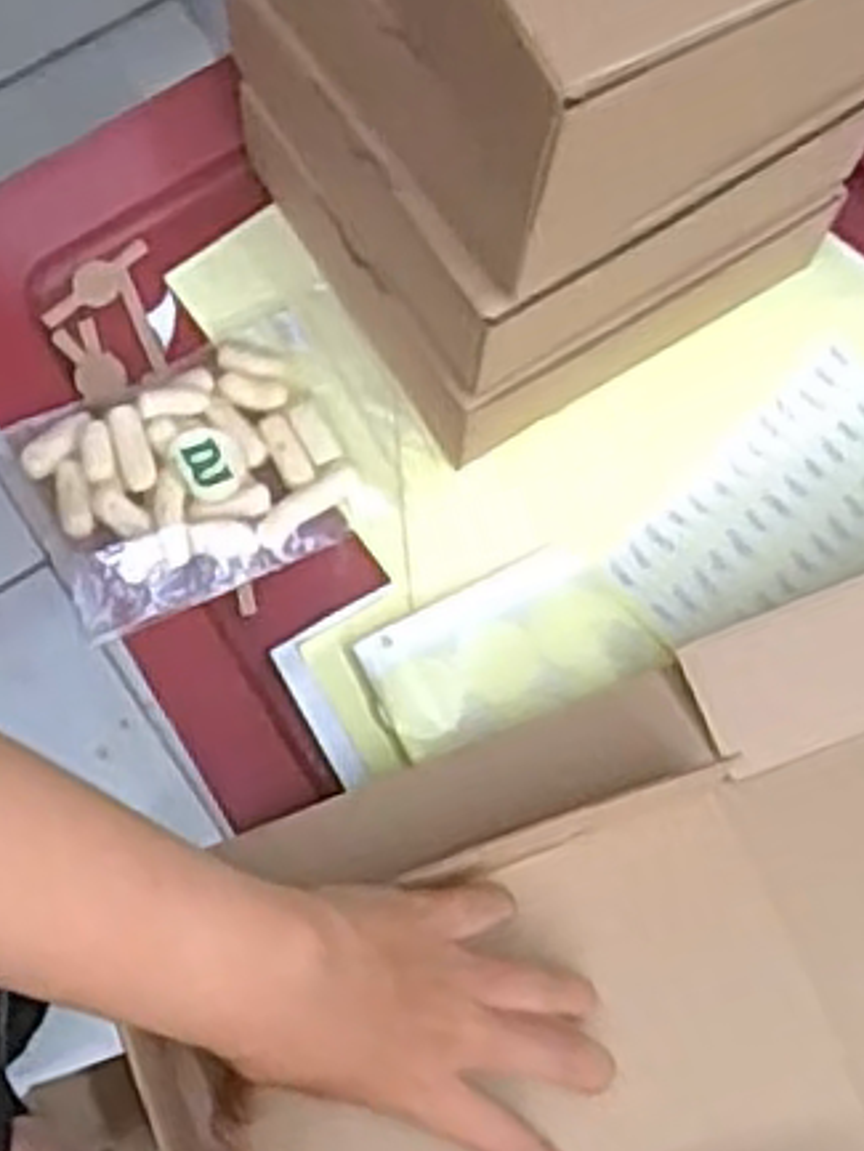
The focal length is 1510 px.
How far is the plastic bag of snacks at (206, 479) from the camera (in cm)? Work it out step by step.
Opposite edges: (88, 319), (211, 601)
True size ≈ 11.3 cm
Size in pixels = √((211 − 88)² + (601 − 319)²) = 308 px
Distance = focal length × true size ÷ size in pixels = 1510 × 11.3 ÷ 308 = 55.4 cm
